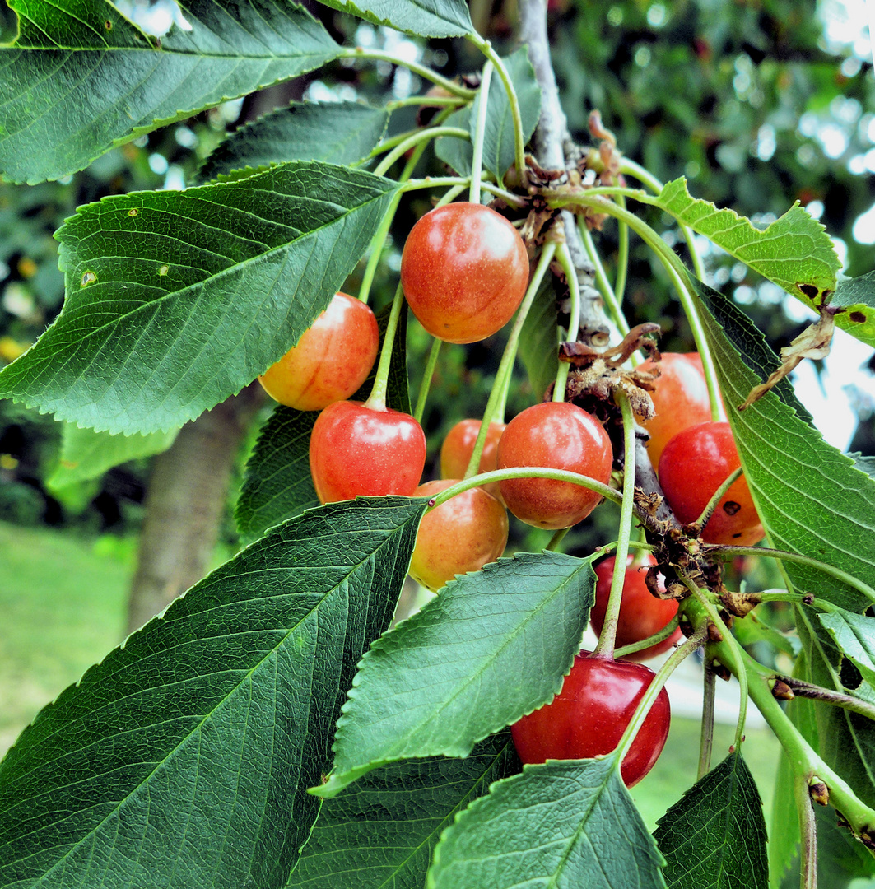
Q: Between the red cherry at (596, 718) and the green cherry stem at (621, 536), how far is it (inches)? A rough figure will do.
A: 1 inch
